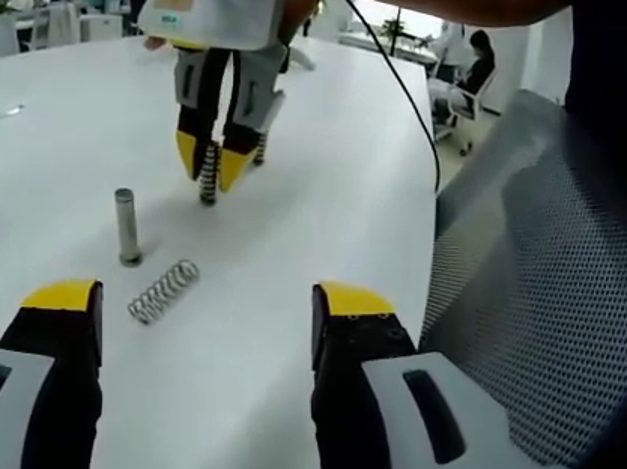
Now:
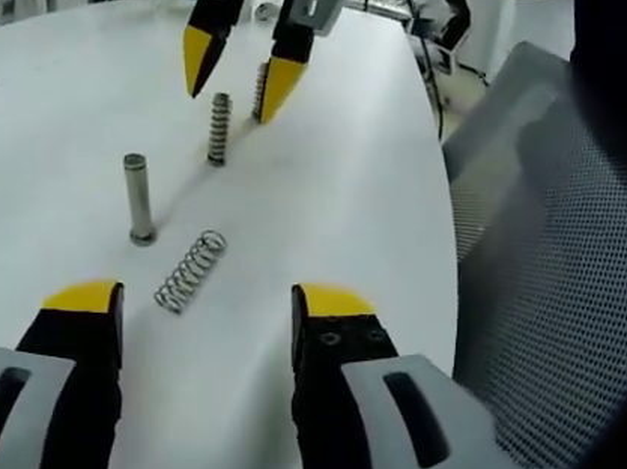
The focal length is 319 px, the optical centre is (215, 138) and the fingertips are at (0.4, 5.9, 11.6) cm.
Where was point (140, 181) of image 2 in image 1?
[128, 212]
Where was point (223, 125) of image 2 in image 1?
[213, 170]
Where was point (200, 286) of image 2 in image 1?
[171, 304]
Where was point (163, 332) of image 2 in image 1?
[135, 341]
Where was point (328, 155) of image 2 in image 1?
[315, 199]
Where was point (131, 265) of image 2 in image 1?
[116, 280]
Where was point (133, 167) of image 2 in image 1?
[123, 199]
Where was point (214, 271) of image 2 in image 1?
[186, 293]
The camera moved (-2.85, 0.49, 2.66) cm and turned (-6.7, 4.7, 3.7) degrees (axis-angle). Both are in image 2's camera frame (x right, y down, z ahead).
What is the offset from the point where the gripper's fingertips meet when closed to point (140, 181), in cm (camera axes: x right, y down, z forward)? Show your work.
Match in image 1: (128, 212)
Lens distortion: too large to triangulate
Estimated depth ~ 15.7 cm
Right of the camera = (x - centre x) * depth / focal length = (140 - 215) * 15.7 / 319 = -3.7 cm
Down from the camera = (y - centre y) * depth / focal length = (181 - 138) * 15.7 / 319 = 2.1 cm
Offset = (right, down, depth) - fingertips = (-3.7, 2.1, 15.7) - (0.4, 5.9, 11.6) = (-4.1, -3.8, 4.1) cm
Between the fingers? no
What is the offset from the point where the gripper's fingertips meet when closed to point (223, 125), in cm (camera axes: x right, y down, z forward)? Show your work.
Match in image 1: (213, 170)
Lens distortion: small
Without the rotation = (213, 170) rotated by (6.7, -4.7, -3.7) degrees = (188, 134)
Shift in x = 188 - 223 = -35 px
Pixels from centre = 188 - 215 = -27 px
Depth = (focal length * move right - pixels from centre * move ahead) / shift = (319 * (-2.85) - (-27) * 2.66) / (-35) = (-909.15 - (-71.82)) / (-35) = -837.33 / (-35) = 23.9 cm
Right of the camera = (x - centre x) * depth / focal length = (223 - 215) * 23.9 / 319 = 0.6 cm
Down from the camera = (y - centre y) * depth / focal length = (125 - 138) * 23.9 / 319 = -1.0 cm
Offset = (right, down, depth) - fingertips = (0.6, -1.0, 23.9) - (0.4, 5.9, 11.6) = (0.2, -6.9, 12.3) cm
Between the fingers? no
